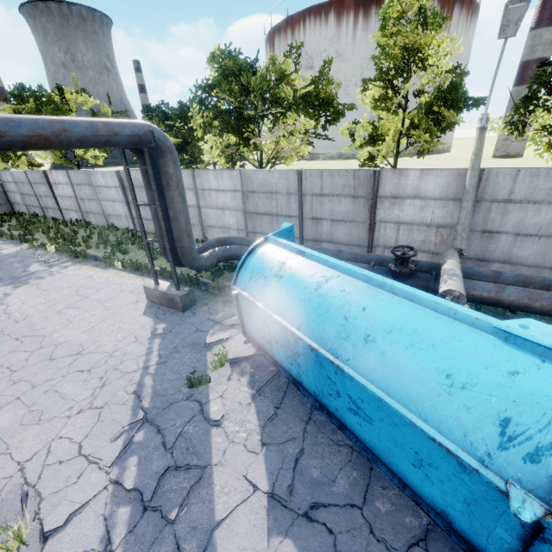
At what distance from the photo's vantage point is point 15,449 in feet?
16.2

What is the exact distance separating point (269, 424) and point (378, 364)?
9.09 ft

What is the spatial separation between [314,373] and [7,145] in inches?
256

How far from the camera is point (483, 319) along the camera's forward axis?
3.10m

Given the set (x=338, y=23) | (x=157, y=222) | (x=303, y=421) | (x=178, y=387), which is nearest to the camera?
(x=303, y=421)

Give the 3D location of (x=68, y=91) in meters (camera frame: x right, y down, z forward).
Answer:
(-15.99, -14.20, 21.28)

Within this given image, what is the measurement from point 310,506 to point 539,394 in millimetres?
3272

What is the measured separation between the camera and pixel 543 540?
2178 millimetres

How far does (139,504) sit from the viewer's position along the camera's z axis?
4074 mm

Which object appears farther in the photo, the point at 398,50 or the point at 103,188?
the point at 103,188

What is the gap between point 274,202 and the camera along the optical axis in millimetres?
11898

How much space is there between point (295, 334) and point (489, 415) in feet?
8.09

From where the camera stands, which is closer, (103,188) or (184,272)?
(184,272)

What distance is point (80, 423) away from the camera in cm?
534

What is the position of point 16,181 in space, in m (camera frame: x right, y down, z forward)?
(-21.32, -7.77, 22.70)

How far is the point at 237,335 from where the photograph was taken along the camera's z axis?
7.61 metres

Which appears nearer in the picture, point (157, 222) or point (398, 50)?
point (157, 222)

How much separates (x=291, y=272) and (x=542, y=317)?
301 inches

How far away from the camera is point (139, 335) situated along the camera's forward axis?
7785mm

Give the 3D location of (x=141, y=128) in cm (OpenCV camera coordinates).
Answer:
(-327, -360, 672)

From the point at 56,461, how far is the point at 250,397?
3436mm

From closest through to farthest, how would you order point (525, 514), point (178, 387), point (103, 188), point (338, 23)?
point (525, 514)
point (178, 387)
point (103, 188)
point (338, 23)

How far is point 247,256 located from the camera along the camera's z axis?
5.98 meters
